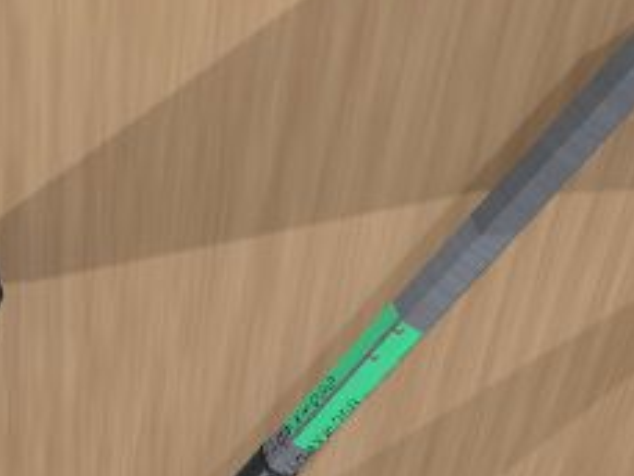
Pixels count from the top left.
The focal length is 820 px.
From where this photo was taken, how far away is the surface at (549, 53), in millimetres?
The depth is 102 millimetres.

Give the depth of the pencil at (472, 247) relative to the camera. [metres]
I'd say 0.110 metres.

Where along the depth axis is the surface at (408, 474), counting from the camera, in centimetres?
14.2 centimetres from the camera.

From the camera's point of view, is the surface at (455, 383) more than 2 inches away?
yes

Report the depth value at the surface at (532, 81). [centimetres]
Roughly 10.4 centimetres from the viewpoint.

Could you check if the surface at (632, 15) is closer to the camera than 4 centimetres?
no

